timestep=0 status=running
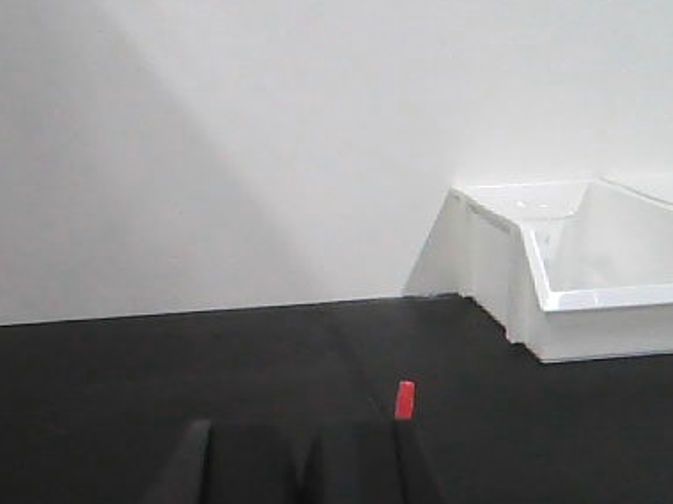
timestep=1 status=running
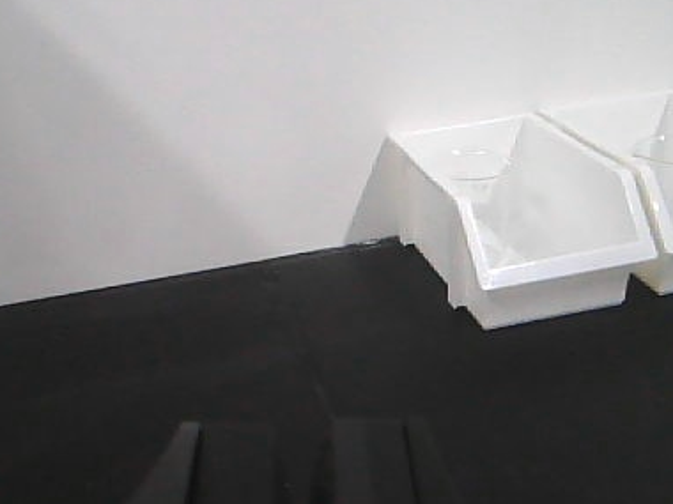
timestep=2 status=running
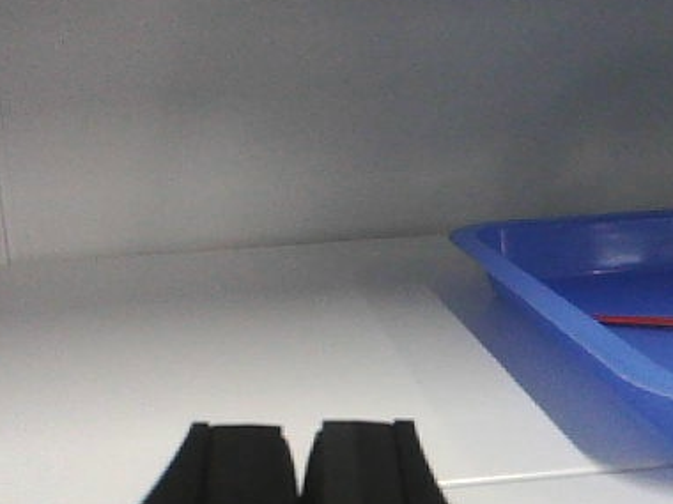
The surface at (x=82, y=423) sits 31.5 centimetres from the camera.
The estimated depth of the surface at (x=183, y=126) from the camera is 58.0 centimetres.
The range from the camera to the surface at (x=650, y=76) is 62.5 centimetres.
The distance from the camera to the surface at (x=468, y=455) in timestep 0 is 57.3 centimetres.
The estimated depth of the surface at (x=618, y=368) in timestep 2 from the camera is 27.2 centimetres.
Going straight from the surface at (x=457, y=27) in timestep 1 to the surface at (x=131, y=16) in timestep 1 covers 30.6 centimetres.
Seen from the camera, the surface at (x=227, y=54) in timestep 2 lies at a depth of 57.5 centimetres.
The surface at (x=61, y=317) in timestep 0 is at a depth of 85.1 centimetres.
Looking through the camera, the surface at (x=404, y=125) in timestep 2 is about 60.4 centimetres away.
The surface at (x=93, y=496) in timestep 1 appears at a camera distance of 58.4 centimetres.
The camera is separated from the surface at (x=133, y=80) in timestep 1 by 78.4 centimetres.
